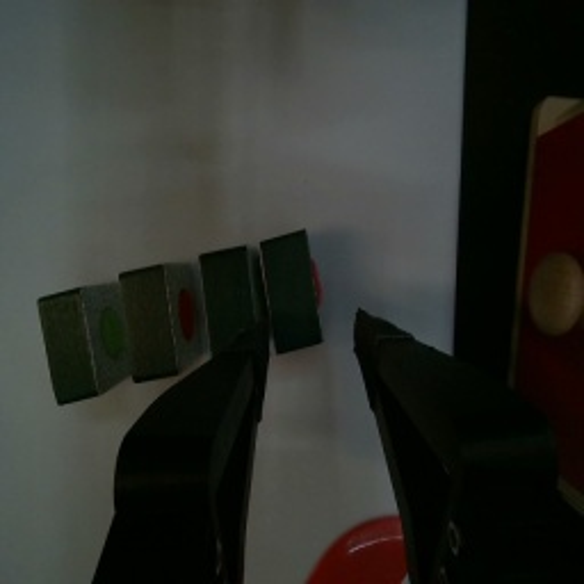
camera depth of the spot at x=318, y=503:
7.4 inches
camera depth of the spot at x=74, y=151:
7.0 inches
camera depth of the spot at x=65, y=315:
5.9 inches
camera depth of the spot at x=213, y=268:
5.9 inches
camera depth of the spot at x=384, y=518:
7.4 inches
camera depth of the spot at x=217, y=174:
7.0 inches
